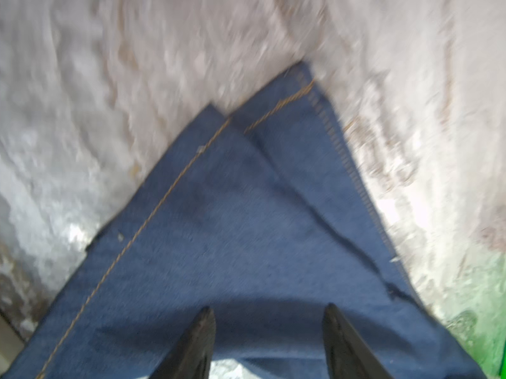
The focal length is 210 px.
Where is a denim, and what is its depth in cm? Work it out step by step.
Pixel: (247, 225)
Opposite edges: (243, 105), (243, 363)
Size in pixels = 363 - 105 = 258 px
Physical size ≈ 18.5 cm
Distance from the camera = focal length · physical size / size in pixels = 210 · 18.5 / 258 = 15.1 cm
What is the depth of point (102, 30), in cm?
9.5
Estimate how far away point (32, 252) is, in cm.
10.5
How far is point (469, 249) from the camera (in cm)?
27.5
